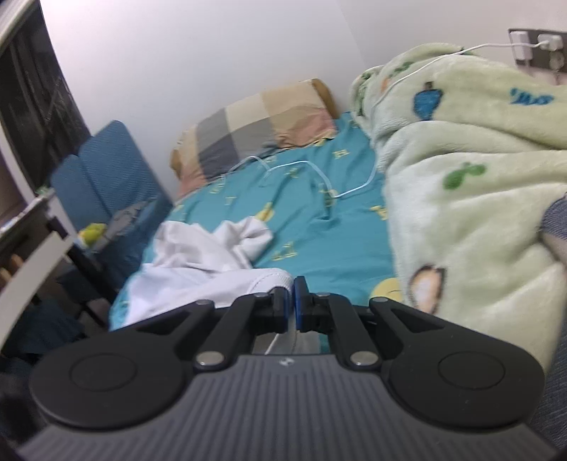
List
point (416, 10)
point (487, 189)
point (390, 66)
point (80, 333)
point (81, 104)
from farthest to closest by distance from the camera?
point (81, 104) > point (80, 333) > point (416, 10) > point (390, 66) > point (487, 189)

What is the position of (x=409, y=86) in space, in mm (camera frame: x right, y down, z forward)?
(183, -202, 333)

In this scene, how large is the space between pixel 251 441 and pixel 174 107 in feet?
4.825

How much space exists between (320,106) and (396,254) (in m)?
0.913

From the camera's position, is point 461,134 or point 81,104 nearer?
point 461,134

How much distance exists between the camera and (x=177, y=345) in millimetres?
61

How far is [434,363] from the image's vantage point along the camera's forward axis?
50mm

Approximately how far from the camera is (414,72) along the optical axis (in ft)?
1.116

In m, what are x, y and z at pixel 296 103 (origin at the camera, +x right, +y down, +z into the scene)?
(0.035, -0.496, 1.051)

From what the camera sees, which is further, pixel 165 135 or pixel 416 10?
pixel 165 135

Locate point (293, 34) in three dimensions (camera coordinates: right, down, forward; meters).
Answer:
(0.026, -0.936, 1.092)

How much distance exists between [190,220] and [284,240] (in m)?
0.425

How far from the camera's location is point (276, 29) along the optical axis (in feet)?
3.526

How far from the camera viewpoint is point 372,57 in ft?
3.518

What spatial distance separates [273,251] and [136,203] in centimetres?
120.0

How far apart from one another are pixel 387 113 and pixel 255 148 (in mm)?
713

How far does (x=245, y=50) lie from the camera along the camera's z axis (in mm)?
1115

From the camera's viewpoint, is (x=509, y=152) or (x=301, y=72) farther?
(x=301, y=72)

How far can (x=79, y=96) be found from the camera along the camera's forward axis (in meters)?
1.092

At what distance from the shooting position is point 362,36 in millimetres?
1023

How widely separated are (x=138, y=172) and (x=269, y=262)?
125.1 centimetres

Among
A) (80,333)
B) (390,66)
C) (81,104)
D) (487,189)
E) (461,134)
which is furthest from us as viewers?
(81,104)

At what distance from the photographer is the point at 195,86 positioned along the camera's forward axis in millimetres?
1177
